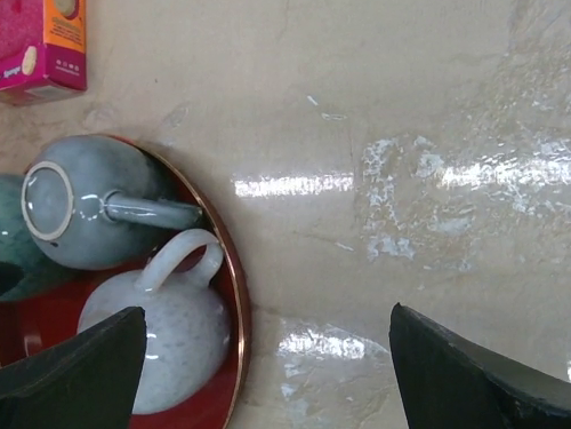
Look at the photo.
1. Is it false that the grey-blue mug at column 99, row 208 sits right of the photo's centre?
Yes
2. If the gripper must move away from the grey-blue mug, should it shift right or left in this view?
Right
